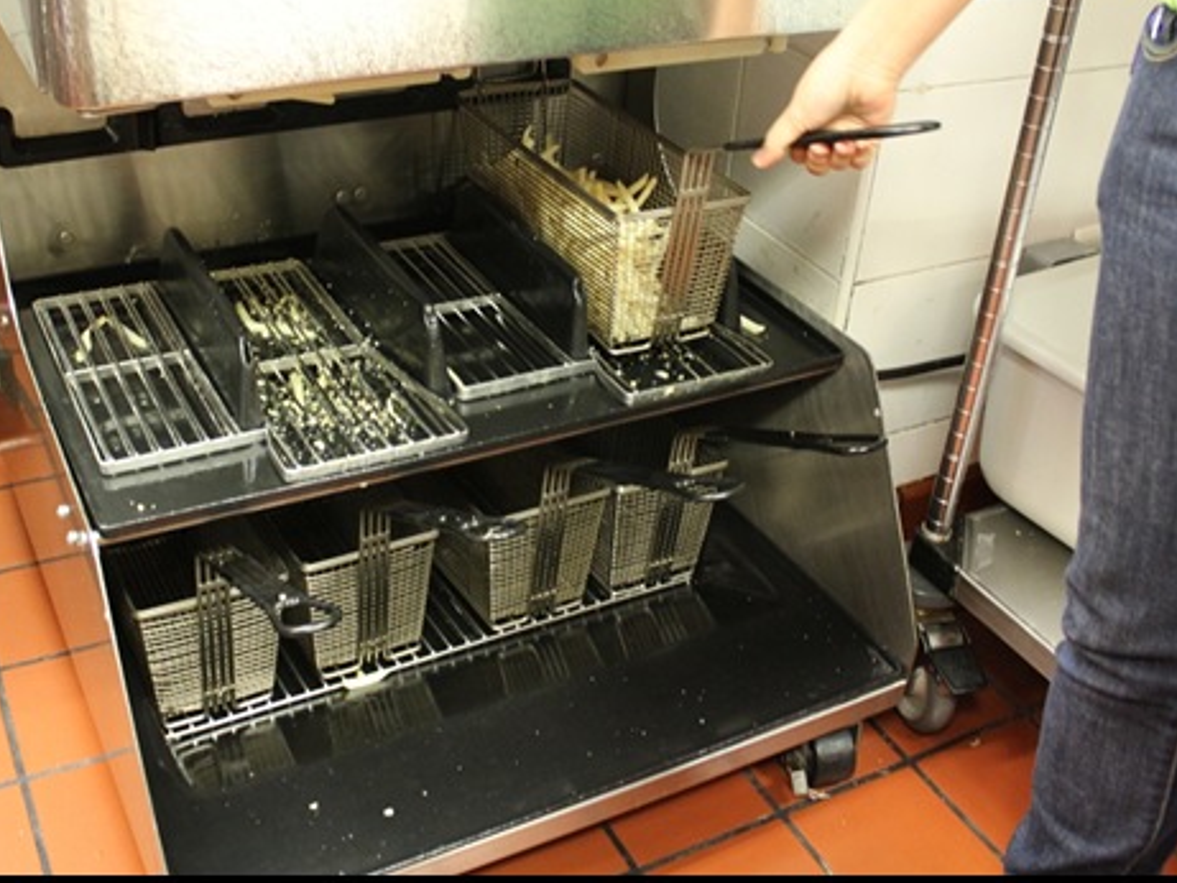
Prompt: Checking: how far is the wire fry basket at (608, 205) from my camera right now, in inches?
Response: 82.4 in

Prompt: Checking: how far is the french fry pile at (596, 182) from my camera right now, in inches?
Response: 87.6 in

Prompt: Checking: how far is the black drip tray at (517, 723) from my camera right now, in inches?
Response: 83.4 in

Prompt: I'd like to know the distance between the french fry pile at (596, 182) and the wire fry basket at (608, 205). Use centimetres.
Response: 13.6 cm

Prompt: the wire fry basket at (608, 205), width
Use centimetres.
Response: 15.1 cm

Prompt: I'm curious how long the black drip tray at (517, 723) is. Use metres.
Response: 0.681 m

